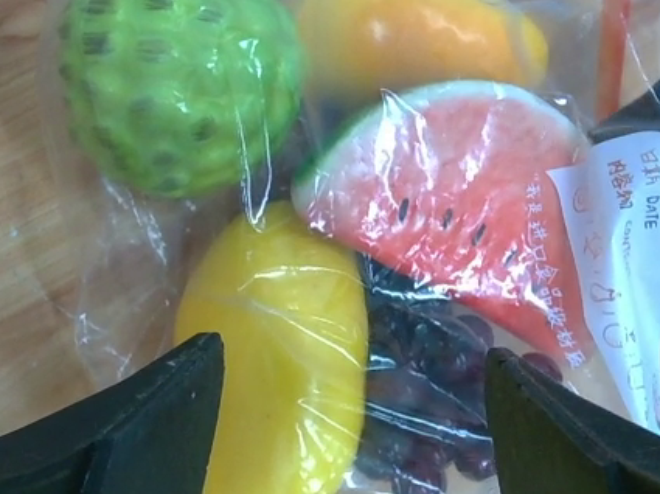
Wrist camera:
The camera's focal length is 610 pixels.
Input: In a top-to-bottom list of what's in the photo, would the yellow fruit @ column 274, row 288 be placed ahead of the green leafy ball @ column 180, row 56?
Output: No
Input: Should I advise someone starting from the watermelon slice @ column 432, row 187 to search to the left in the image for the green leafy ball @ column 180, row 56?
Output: Yes
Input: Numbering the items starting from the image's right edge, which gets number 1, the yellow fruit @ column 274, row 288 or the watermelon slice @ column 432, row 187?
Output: The watermelon slice
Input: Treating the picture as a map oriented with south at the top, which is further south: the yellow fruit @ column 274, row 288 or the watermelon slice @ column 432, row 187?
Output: The watermelon slice
